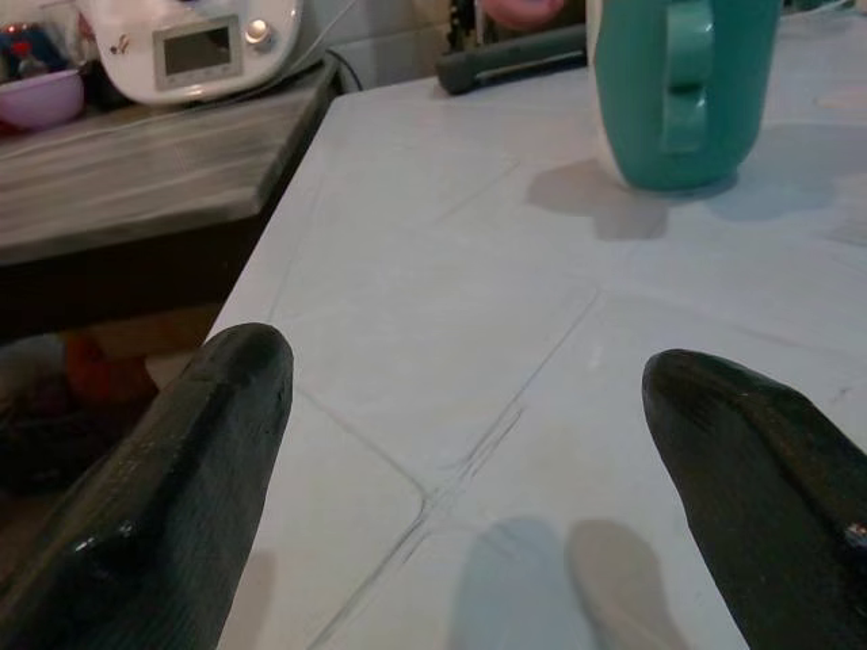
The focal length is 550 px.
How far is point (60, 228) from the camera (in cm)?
38.2
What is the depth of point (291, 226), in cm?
31.7
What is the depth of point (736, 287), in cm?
19.7
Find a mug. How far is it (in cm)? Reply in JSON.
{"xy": [682, 67], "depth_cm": 21.1}
